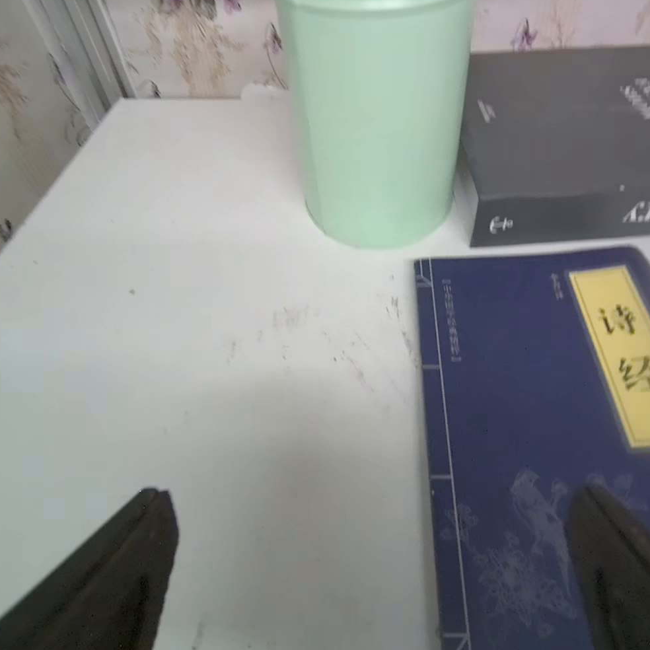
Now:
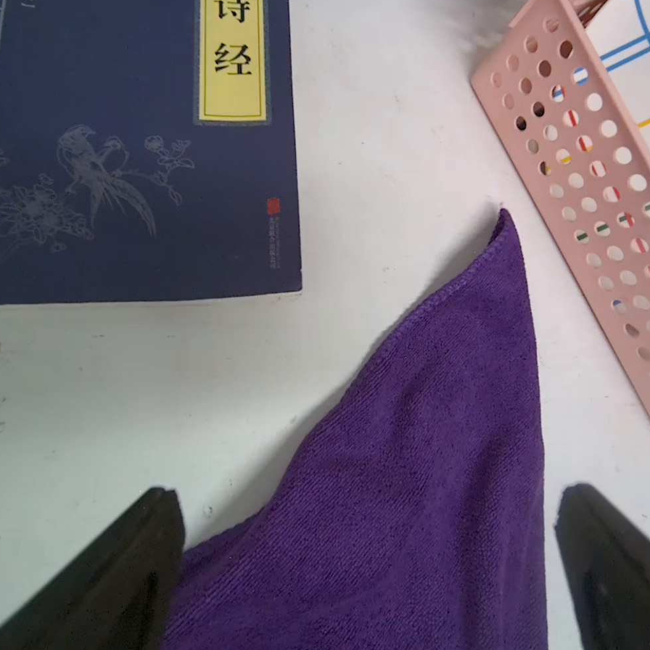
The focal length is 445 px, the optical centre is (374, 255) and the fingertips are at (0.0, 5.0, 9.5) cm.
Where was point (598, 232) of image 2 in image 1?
out of view
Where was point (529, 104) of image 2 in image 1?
out of view
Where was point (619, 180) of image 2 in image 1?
out of view
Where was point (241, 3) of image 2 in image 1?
[624, 315]
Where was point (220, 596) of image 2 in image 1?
out of view
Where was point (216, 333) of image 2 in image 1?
out of view
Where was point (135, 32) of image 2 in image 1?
[542, 364]
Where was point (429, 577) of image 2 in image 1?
out of view
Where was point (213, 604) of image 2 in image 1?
out of view
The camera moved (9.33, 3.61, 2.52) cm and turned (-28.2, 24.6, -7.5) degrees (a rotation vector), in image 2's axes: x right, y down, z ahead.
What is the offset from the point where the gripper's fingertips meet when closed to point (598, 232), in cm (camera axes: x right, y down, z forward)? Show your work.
In image 1: out of view, so can't triangulate
Estimated depth ≈ 25.5 cm
Right of the camera = (x - centre x) * depth / focal length = (598 - 374) * 25.5 / 445 = 12.8 cm
Down from the camera = (y - centre y) * depth / focal length = (232 - 255) * 25.5 / 445 = -1.3 cm
From the fingertips = (right, down, depth) - fingertips = (12.8, -1.3, 25.5) - (0.0, 5.0, 9.5) = (12.8, -6.3, 16.0) cm
Between the fingers? no
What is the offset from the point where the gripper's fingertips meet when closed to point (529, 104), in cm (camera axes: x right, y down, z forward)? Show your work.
In image 1: out of view, so can't triangulate
Estimated depth ≈ 25.9 cm
Right of the camera ≈ 9.1 cm
Down from the camera ≈ -8.2 cm
From the fingertips = (right, down, depth) - fingertips = (9.1, -8.2, 25.9) - (0.0, 5.0, 9.5) = (9.1, -13.2, 16.4) cm
Between the fingers? no
